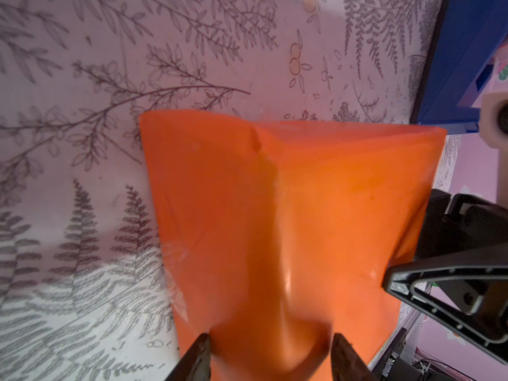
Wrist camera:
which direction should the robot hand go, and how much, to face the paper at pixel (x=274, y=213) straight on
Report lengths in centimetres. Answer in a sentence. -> Depth aside, aligning with the paper at pixel (x=274, y=213) needs a move of 0.0 cm to the left and 6.0 cm up.
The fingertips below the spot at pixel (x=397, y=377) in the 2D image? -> No.
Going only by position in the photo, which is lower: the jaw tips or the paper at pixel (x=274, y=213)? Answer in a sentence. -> The jaw tips are lower in the photo.
